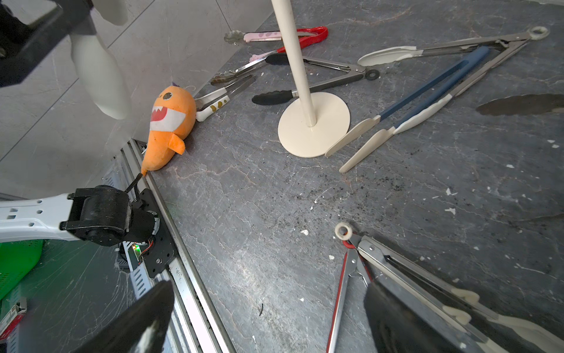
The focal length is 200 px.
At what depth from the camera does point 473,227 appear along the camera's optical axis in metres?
0.25

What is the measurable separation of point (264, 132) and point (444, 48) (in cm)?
34.5

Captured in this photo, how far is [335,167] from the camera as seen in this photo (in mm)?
342

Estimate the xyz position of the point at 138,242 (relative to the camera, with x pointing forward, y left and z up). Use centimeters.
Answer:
(41.1, 27.7, -12.7)

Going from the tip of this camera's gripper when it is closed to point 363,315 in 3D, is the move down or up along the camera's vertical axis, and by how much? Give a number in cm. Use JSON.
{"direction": "down", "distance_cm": 11.8}

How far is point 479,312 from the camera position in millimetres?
207

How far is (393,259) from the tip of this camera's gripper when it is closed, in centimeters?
21.8

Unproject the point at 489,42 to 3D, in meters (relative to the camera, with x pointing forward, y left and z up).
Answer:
(0.307, -0.340, 0.194)

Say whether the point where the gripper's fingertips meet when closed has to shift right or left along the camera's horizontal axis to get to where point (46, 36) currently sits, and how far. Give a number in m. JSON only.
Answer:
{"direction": "left", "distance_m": 0.162}

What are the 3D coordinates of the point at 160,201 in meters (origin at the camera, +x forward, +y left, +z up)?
(0.466, 0.262, -0.053)

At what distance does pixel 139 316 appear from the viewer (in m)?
0.07

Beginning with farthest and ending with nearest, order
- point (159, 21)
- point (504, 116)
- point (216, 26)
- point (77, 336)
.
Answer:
1. point (216, 26)
2. point (159, 21)
3. point (77, 336)
4. point (504, 116)

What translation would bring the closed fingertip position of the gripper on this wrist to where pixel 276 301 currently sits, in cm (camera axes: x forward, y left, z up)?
(20.6, -0.7, -12.7)

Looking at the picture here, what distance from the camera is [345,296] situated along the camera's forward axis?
0.890 feet

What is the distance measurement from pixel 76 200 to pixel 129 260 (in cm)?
17.2

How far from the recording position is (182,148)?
1.526ft

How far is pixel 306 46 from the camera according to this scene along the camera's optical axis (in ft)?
1.54

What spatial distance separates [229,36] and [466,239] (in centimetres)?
66.3

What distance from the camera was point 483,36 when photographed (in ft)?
1.01

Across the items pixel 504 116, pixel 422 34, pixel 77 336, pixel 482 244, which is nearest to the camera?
pixel 482 244

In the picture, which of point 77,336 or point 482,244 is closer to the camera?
point 482,244

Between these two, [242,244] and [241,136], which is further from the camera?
[241,136]

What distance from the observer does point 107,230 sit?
32.6 cm

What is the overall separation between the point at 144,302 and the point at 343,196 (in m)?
0.30

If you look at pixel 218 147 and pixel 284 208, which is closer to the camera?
pixel 284 208

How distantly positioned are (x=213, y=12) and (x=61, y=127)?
19.39 inches

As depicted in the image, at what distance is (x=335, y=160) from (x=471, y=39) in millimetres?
276
